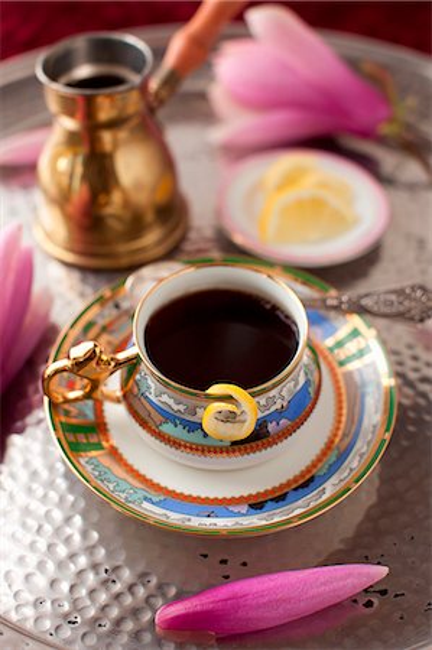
How wide should I open the fingers to get around the patterned saucer?
=> My estimate is 11.7cm.
How big is the pink flower petal at (266, 600) along its longest side?
=> 7.8cm or so.
Let me know the length of the gold cup handle at (88, 371).
=> I'd say 3.5cm.
Compute the depth of the coffee cup at (208, 367) in camera coordinates.
=> It's roughly 50.4cm from the lens.
Measured side to side, is the coffee cup at (208, 367) larger than 10cm? (Y/N)
=> N.
how long is the thing, the black coffee in cup at (220, 338)
=> around 5.4cm
